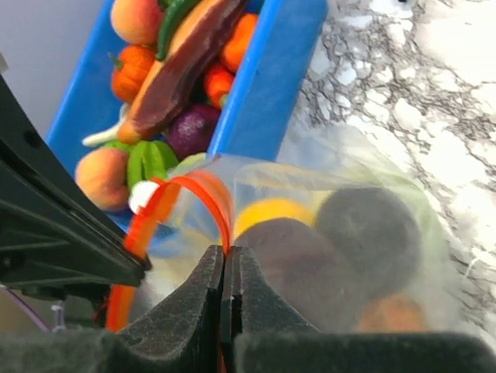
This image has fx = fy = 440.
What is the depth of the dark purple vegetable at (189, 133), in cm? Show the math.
True span ≈ 7.0 cm
Edges: (179, 159), (201, 104)
Span in the image = √((201 − 179)² + (159 − 104)²) = 59 px
Depth = focal length × true span / span in the image = 440 × 7.0 / 59 = 52.2 cm
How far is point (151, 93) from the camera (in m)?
0.525
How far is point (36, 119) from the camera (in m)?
0.705
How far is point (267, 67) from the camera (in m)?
0.436
